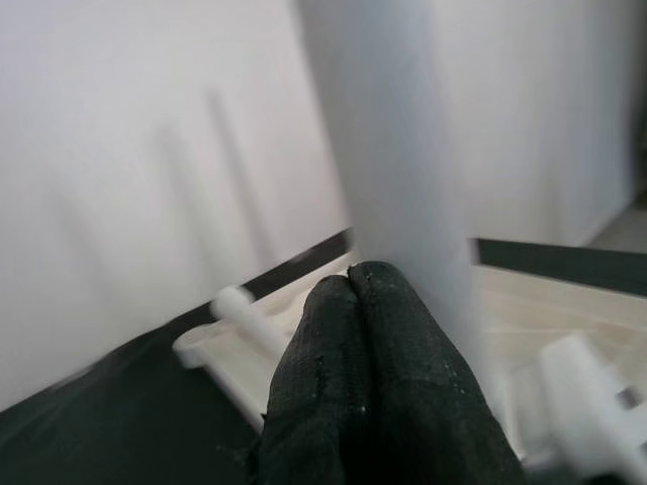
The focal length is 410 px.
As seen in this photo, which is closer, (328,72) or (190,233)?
(328,72)

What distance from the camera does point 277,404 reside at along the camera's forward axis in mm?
62

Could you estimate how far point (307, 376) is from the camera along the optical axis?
0.199 ft

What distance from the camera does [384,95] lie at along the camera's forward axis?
0.095 metres

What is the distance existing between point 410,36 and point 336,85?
0.019 m

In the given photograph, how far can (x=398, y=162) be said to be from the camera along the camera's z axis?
9.8 cm

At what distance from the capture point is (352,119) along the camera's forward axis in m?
0.098

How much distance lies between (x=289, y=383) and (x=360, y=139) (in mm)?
59

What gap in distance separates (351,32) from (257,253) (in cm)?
77.3

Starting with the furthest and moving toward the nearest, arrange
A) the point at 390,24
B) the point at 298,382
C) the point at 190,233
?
the point at 190,233, the point at 390,24, the point at 298,382

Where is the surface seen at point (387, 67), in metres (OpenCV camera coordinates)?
(0.013, -0.038, 0.093)

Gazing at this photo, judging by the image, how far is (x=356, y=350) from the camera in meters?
0.065

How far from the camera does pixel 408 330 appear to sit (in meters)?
0.066

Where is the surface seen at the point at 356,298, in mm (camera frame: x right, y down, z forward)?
(6, 12, 81)

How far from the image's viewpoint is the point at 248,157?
31.74 inches

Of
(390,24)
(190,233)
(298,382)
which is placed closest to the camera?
(298,382)

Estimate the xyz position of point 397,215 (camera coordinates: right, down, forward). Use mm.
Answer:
(17, -5, 100)

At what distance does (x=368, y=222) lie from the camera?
0.338 ft

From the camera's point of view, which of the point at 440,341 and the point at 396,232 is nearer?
the point at 440,341

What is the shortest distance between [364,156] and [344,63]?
2.1 cm

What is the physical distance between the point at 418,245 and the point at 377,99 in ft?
0.116

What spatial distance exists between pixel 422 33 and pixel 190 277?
2.472 feet

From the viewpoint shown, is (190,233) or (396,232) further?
(190,233)
